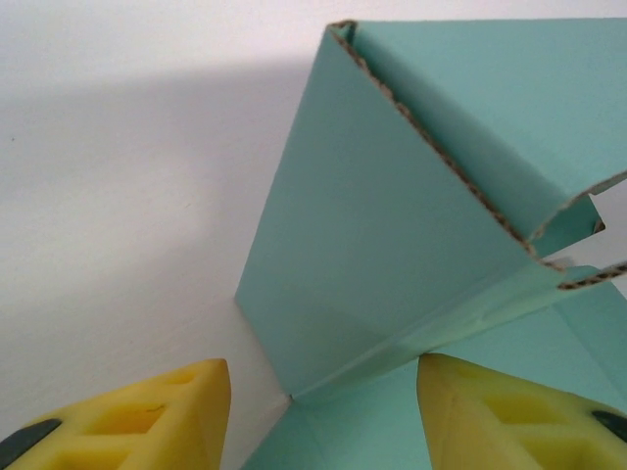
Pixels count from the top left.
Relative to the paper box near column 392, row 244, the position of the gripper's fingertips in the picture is lower.
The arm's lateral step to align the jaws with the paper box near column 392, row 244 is 1.1 centimeters right.
